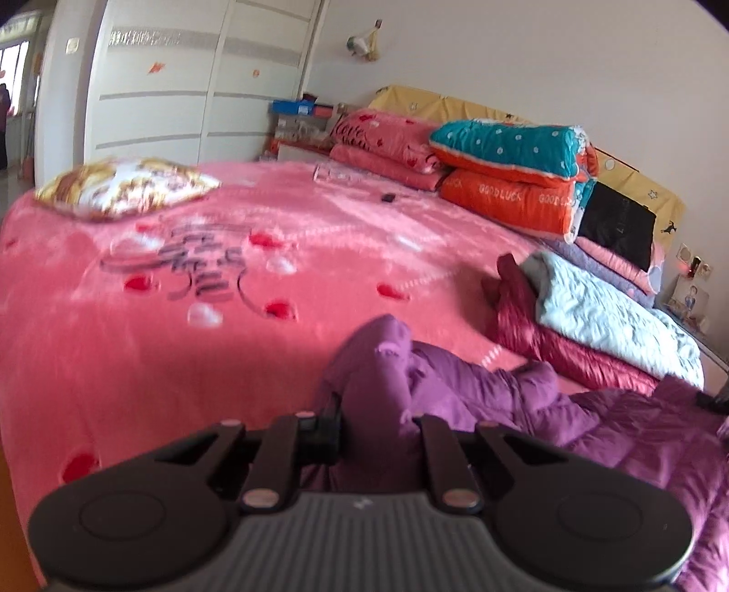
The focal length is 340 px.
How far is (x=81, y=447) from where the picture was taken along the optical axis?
19.5 centimetres

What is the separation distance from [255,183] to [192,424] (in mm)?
872

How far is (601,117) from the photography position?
3.865ft

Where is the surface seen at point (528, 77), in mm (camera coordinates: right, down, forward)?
(906, -1311, 1315)

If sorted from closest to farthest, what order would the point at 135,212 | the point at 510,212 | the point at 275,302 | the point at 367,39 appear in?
the point at 275,302 → the point at 135,212 → the point at 510,212 → the point at 367,39

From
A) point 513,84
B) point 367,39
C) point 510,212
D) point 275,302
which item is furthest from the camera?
point 367,39

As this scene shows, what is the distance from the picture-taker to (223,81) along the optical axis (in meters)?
1.65

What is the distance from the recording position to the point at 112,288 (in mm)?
367

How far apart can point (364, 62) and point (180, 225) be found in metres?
1.99

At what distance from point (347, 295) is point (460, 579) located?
0.47 m

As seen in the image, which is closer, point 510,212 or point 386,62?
point 510,212

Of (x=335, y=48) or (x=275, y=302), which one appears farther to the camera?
(x=335, y=48)

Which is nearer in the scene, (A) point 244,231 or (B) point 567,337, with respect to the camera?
(B) point 567,337

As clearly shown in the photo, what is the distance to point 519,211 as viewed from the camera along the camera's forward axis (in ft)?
3.74

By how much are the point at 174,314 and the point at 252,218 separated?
1.201 feet

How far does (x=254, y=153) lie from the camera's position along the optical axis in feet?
7.06

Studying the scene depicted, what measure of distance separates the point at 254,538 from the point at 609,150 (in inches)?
77.48

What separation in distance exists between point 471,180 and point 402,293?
960mm

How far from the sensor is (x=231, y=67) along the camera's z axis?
5.320 ft

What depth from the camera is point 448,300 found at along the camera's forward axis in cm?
57.6

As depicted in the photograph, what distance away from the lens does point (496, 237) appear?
41.92 inches

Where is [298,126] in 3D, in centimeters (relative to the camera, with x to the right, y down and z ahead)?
(-40.7, -129.0, 198.0)

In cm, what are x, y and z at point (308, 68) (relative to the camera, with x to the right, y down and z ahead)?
(-37.7, -187.8, 200.3)
